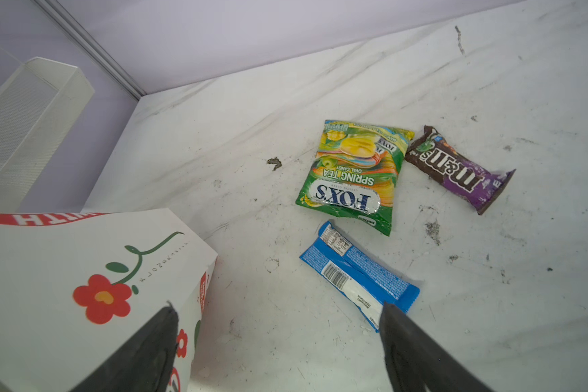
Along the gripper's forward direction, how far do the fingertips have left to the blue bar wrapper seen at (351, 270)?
Around 14.5 cm.
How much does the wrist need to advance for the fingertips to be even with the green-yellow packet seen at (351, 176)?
Around 22.9 cm.
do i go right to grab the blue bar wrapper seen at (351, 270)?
Yes.
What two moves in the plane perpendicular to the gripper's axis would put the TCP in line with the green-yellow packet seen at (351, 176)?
Right by 11.0 cm, then down by 4.4 cm.
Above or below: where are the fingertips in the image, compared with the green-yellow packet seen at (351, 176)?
Below.
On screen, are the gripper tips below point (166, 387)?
No.
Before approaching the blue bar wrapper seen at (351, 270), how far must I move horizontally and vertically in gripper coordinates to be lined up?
Right by 9.7 cm, then down by 12.6 cm.
